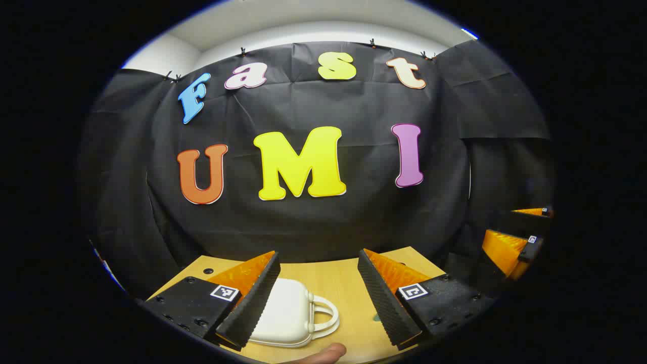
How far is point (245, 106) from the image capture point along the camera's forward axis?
0.549 meters

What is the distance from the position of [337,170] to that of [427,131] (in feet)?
1.571

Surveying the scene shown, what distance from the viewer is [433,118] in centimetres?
56.5

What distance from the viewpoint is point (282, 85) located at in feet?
1.795

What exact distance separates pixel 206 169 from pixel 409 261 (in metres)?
0.980

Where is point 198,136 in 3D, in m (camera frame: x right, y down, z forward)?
(-0.580, -0.250, 0.551)

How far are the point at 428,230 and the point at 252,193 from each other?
0.810 metres

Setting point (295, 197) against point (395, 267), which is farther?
point (295, 197)

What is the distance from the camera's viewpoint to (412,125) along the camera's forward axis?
22.73 inches

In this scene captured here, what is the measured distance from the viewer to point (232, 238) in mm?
575

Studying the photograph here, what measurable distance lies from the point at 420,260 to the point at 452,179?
458 millimetres

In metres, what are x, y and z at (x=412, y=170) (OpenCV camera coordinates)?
(0.373, -0.063, 0.593)

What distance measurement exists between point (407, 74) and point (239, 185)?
98.8cm

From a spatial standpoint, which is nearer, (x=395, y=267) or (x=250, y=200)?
(x=395, y=267)

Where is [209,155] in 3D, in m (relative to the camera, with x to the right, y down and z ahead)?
(-0.496, -0.138, 0.560)

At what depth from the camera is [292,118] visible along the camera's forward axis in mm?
560

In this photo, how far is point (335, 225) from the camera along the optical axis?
0.596 metres

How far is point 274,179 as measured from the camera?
0.573 metres

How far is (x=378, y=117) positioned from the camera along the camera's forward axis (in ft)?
1.879

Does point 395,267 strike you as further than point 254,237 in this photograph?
No

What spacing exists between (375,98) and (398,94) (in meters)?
0.128
